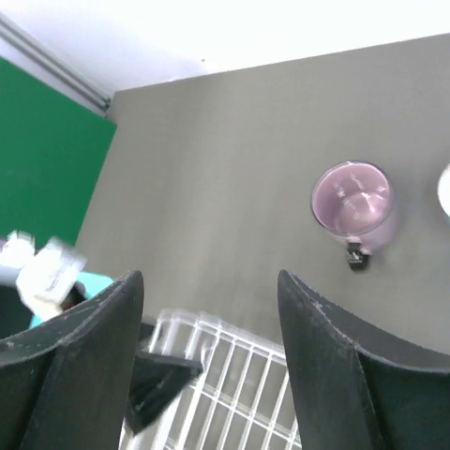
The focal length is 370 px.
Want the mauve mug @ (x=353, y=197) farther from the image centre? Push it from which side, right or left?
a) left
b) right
a) left
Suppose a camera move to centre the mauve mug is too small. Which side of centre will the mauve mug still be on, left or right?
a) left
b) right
b) right
